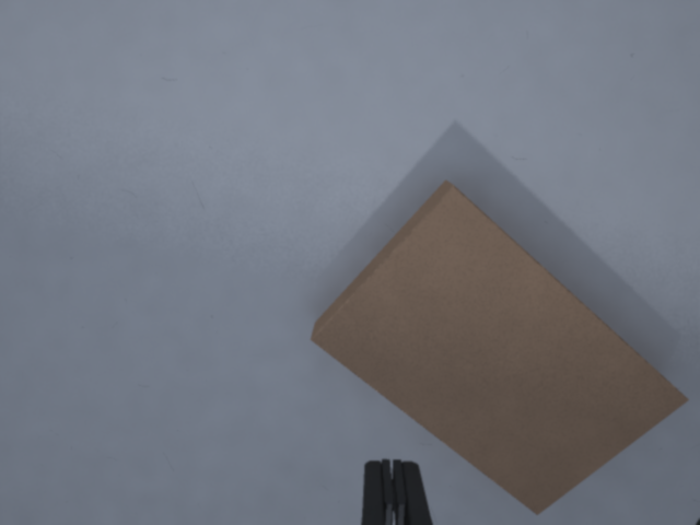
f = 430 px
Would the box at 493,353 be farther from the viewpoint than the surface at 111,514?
no

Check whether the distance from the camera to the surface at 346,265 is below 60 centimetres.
yes

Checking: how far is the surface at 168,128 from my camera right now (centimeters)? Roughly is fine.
about 23 centimetres

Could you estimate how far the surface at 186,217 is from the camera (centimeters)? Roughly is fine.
about 24 centimetres

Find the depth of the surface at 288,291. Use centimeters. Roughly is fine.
about 25 centimetres

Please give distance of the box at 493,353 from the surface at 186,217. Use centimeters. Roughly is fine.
about 18 centimetres

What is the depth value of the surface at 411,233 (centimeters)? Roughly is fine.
about 22 centimetres

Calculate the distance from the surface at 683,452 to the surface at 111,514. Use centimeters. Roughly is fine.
about 39 centimetres

